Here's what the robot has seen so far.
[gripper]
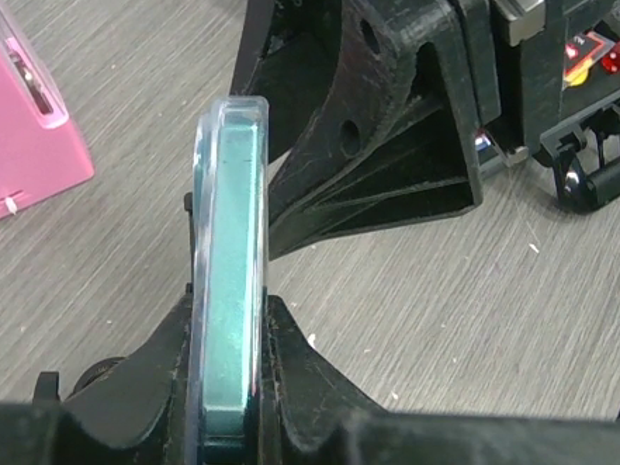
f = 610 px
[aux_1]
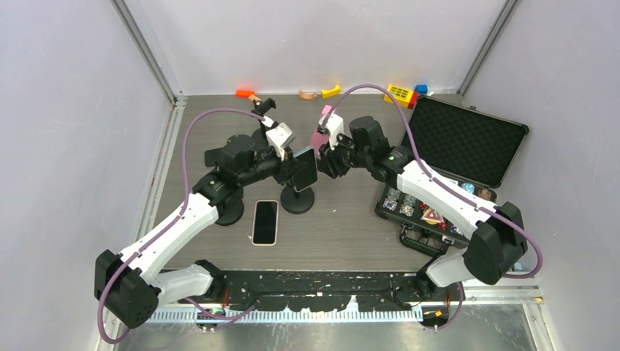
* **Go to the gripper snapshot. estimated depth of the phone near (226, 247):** 10.2 centimetres
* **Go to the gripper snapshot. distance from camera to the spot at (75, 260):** 39.2 centimetres
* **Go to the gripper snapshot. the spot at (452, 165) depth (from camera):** 17.6 centimetres
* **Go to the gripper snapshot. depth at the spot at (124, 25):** 48.0 centimetres
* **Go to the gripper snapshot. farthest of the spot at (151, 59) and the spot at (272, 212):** The spot at (151, 59)
